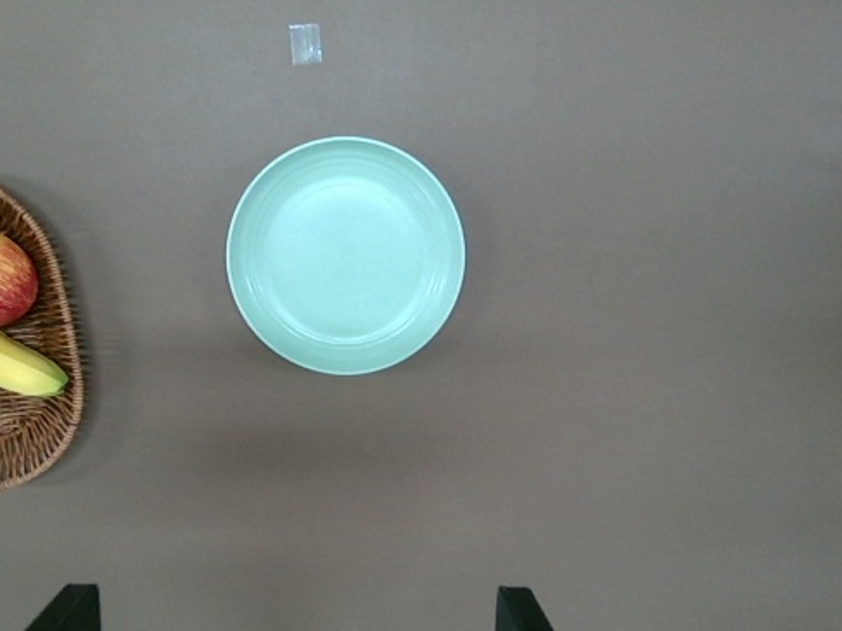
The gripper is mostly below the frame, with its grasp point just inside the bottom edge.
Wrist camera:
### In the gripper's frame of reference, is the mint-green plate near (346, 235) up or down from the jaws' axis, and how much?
up: 12.1 centimetres

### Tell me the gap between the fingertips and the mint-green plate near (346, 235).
43.7 centimetres

